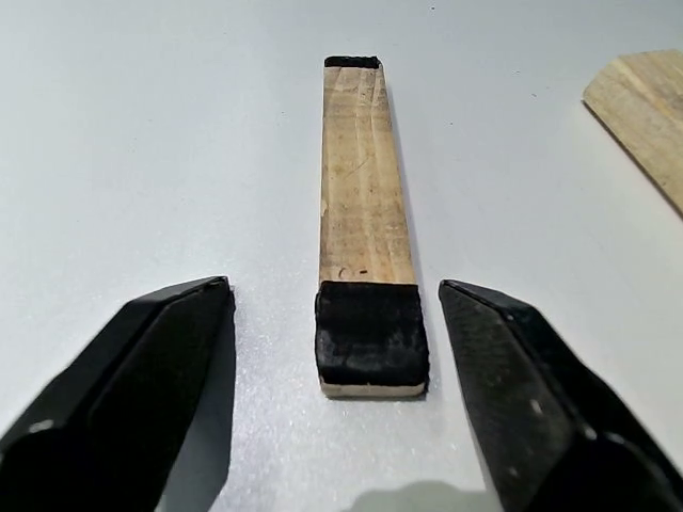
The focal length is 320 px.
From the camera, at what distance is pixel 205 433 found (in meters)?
0.076

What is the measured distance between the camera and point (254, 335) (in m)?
0.089

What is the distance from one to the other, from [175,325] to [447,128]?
118 millimetres

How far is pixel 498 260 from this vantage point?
0.328 ft

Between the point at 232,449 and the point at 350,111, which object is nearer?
the point at 232,449

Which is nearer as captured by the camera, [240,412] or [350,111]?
[240,412]

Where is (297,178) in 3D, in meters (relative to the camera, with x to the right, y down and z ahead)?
(-0.016, -0.034, 0.115)

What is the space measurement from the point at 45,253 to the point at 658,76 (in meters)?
0.214

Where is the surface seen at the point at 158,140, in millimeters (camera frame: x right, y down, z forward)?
(-69, -50, 121)

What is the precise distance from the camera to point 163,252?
0.099 m

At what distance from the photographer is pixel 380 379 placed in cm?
7.2

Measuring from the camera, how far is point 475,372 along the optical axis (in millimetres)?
75

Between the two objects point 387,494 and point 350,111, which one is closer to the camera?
point 387,494

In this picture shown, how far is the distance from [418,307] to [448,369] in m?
0.017

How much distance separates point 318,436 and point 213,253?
2.41 inches

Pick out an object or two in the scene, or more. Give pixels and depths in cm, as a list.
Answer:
- short crossbar [363,203]: 9.5 cm

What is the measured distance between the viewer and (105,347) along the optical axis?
0.059m

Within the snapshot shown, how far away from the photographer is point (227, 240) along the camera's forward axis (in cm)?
10.2
